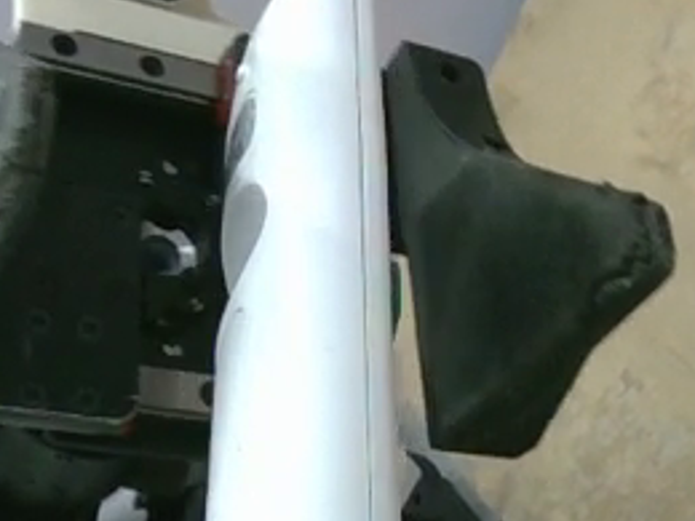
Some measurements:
Is the distance from the camera to the spot at pixel x=602, y=57 greater than the distance to the spot at pixel x=380, y=415? Answer yes or no.
yes
How far does the camera sit from the spot at pixel x=610, y=265? [cm]
18.6 cm
How far is the spot at pixel x=22, y=134 from the spot at pixel x=316, y=394? [cm]
4.8 cm
The spot at pixel x=602, y=57 from the spot at pixel x=610, y=265, distance? [cm]
40.2 cm
Which is the more faraway one, the spot at pixel x=22, y=134 or the spot at pixel x=188, y=175?
the spot at pixel x=188, y=175
Tell me the distance from the viewpoint to the spot at pixel x=442, y=407. [cm]
23.2 cm
Depth to the spot at pixel x=316, y=394, please. [cm]
13.5 cm
Roughly how far is the spot at pixel x=442, y=407 from the spot at pixel x=188, y=175 in the actual scene? [cm]
8.1 cm
